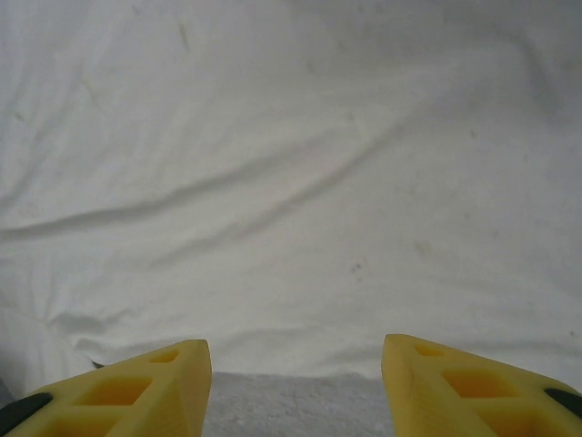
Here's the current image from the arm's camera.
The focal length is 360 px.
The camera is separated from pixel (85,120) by 25.5 cm.
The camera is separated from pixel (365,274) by 19.6 cm.
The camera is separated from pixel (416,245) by 18.1 cm.
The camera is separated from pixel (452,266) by 17.7 cm.
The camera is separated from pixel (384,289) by 19.4 cm.
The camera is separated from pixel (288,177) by 20.1 cm.
